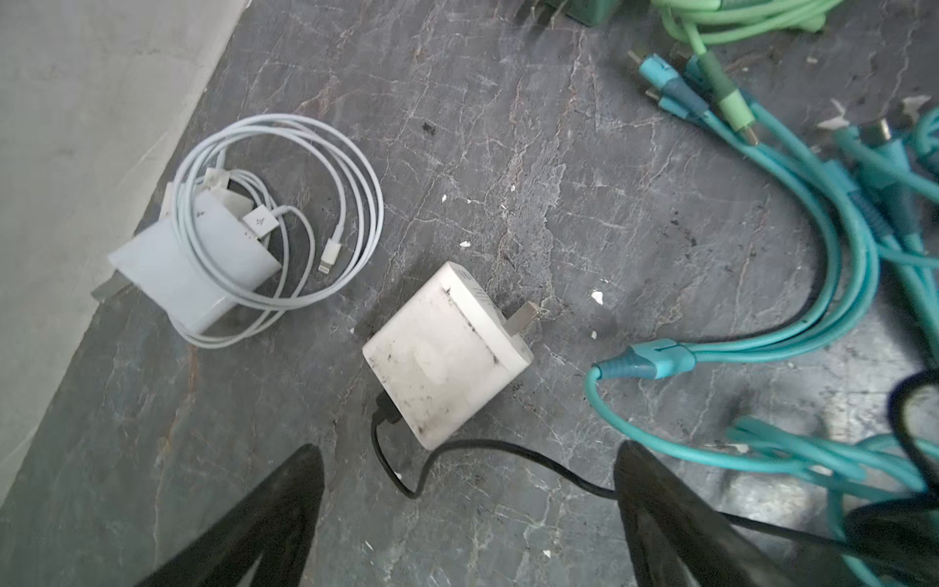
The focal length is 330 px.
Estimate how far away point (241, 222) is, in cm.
17.9
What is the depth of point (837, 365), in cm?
12.6
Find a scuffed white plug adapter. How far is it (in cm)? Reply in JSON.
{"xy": [445, 355], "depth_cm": 14.1}
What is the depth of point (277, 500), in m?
0.07
